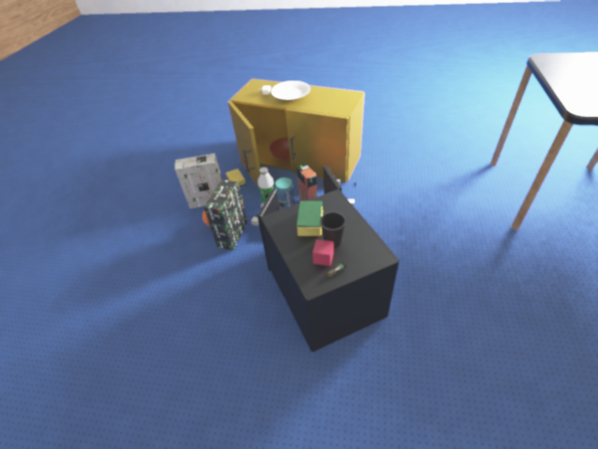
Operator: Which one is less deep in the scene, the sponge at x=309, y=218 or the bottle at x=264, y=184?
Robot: the sponge
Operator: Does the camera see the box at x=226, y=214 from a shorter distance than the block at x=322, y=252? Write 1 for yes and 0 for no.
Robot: 0
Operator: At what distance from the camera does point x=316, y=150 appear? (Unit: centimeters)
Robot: 150 centimeters
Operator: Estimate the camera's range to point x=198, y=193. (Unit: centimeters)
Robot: 148 centimeters
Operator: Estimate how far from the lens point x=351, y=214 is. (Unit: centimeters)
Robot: 105 centimeters
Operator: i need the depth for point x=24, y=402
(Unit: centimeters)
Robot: 101 centimeters
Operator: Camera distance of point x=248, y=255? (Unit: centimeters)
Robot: 132 centimeters
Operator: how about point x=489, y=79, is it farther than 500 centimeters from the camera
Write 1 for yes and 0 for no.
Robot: 0
